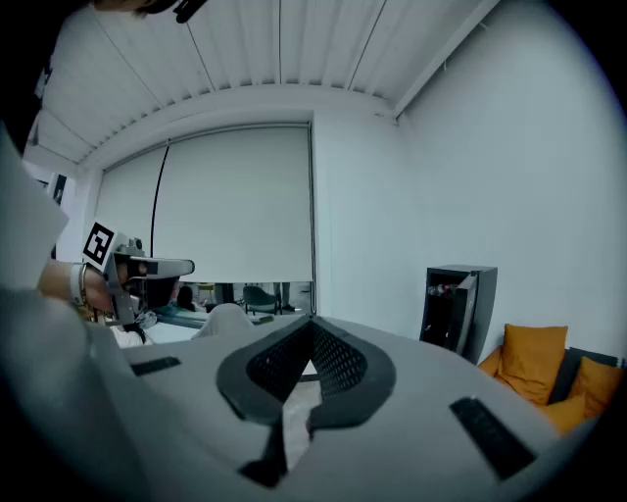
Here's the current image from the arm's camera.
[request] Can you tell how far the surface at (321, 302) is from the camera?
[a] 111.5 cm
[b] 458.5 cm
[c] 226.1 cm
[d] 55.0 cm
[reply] a
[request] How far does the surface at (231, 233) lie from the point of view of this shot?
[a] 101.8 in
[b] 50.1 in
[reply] b
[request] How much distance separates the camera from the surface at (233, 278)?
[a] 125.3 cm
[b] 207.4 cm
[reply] a
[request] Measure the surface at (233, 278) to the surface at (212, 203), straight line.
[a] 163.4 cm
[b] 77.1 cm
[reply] b
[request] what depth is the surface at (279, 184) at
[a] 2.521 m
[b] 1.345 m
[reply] b
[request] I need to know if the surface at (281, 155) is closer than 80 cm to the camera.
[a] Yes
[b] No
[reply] b
